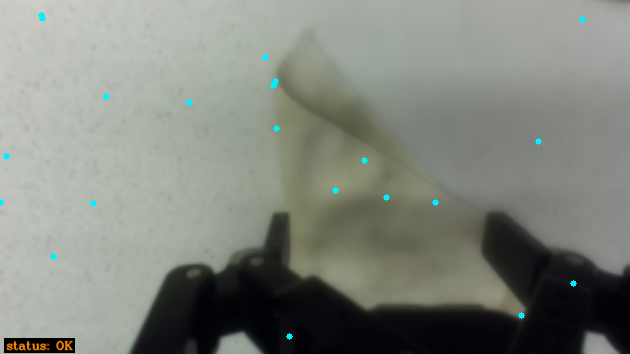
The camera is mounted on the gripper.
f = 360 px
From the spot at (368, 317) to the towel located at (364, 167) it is 0.151 meters.
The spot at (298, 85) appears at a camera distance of 0.206 meters.
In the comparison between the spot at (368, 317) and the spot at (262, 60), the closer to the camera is the spot at (368, 317).
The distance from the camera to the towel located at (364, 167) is 0.229 meters.
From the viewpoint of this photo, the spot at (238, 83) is 0.205 meters away.
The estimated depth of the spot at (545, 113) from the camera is 0.224 meters.
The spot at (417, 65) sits 0.207 meters from the camera.
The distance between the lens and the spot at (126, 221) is 0.233 meters.
